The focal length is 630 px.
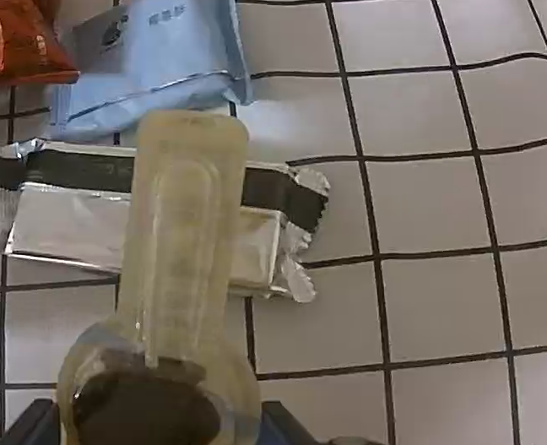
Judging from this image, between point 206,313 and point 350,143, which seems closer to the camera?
point 206,313

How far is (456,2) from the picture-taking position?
10.09 inches

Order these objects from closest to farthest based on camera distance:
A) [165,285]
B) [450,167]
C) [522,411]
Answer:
[165,285] < [522,411] < [450,167]

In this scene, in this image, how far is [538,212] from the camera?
226 mm

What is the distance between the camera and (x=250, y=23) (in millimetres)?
257

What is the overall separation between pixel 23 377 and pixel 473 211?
180 millimetres

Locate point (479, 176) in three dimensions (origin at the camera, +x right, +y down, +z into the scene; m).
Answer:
(0.080, -0.018, 0.233)

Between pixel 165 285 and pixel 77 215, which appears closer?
pixel 165 285

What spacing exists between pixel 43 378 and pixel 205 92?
0.401 feet

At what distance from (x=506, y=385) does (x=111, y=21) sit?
20.8cm

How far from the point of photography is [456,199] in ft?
0.754

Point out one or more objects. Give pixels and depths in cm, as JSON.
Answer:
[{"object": "light blue pouch", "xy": [156, 53], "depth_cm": 23.2}, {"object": "silver pack", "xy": [74, 225], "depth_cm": 21.3}]

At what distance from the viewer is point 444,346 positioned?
213mm

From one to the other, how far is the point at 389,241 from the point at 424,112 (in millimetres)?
55

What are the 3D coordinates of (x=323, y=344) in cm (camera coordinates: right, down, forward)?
(1.8, 4.2, 21.5)

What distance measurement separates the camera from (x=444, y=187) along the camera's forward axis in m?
0.231

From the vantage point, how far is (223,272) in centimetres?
13.4

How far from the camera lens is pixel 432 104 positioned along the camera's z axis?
0.242 m
